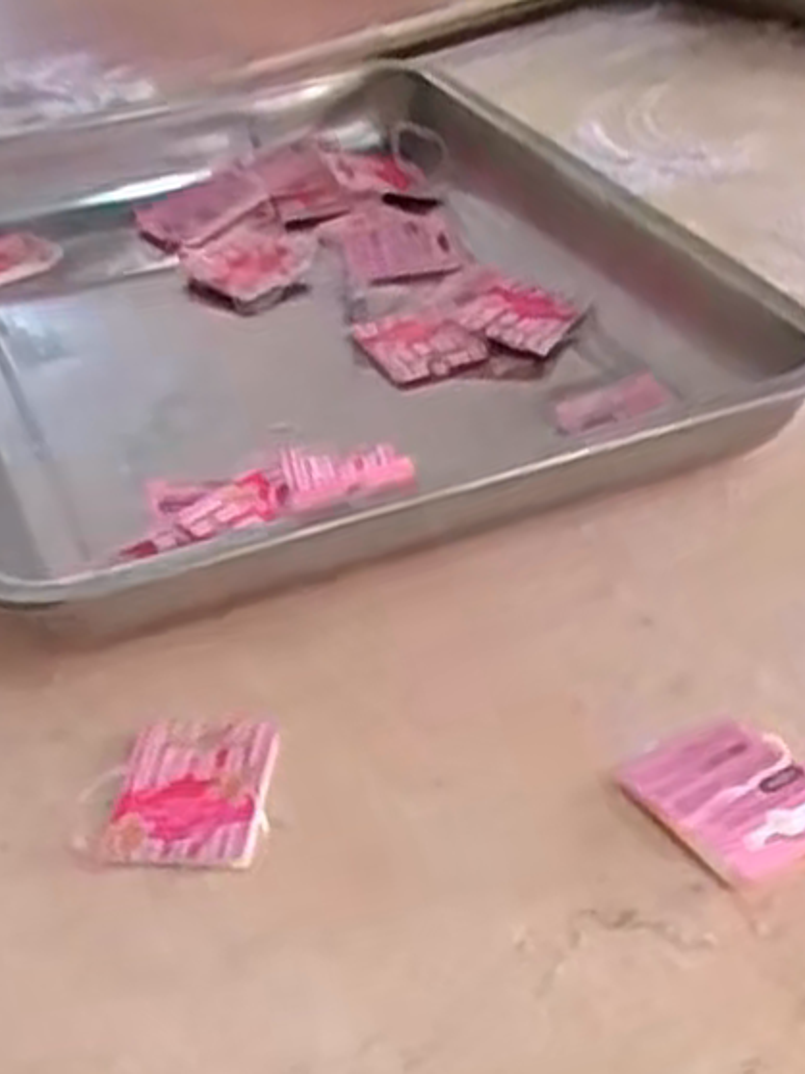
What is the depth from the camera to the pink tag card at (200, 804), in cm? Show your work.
Edge pixels: (106, 824), (266, 823)
Real size across the view ≈ 4.9 cm
Size in pixels = √((266 − 106)² + (824 − 823)²) = 160 px
Focal length ≈ 1520 px
Distance from the camera = focal length × real size / size in pixels = 1520 × 4.9 / 160 = 46.6 cm
